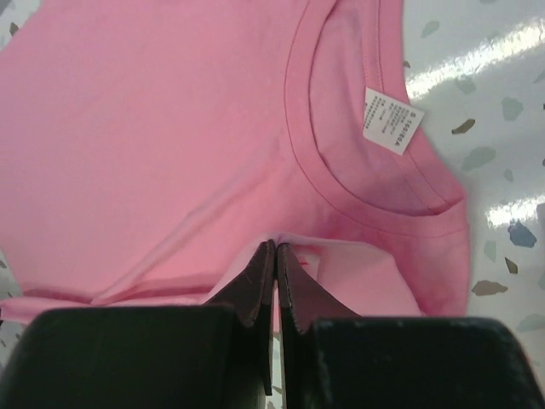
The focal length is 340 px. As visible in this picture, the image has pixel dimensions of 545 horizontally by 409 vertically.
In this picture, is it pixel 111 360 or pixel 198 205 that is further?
pixel 198 205

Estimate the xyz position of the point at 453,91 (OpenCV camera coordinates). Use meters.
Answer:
(0.109, -0.074, 0.209)

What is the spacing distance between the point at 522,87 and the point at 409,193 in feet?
0.295

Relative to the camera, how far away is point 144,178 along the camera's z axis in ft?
1.133

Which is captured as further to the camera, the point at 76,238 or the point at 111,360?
the point at 76,238

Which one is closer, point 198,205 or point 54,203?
point 198,205

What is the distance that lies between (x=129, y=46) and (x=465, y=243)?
0.328 metres

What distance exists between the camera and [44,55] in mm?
358

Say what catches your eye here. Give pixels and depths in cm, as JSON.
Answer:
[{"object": "collar", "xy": [341, 183], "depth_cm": 25.7}]

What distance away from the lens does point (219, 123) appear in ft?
0.946

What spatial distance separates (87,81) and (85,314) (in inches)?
15.12

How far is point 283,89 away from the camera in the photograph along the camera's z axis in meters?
0.256

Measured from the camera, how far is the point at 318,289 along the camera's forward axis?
91mm

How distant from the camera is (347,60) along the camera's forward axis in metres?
0.230

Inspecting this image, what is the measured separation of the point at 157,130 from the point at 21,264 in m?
0.376

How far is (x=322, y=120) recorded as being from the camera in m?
0.250

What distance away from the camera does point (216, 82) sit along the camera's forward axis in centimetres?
27.8

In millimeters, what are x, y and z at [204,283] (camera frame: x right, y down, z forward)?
(-78, 77, 350)
